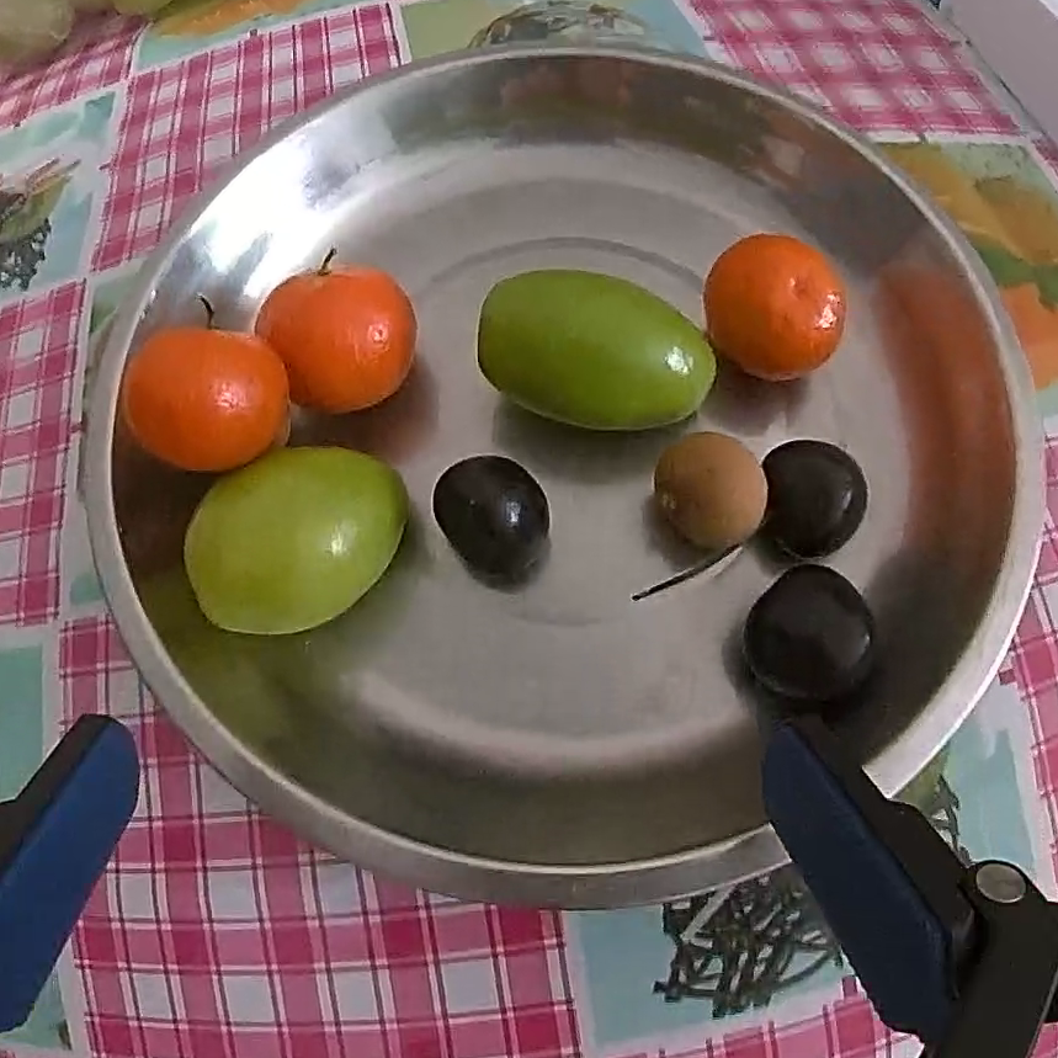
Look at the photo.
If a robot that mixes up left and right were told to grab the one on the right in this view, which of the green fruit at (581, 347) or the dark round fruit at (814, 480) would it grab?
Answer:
the green fruit
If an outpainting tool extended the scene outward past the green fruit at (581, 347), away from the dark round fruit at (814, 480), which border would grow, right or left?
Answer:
left
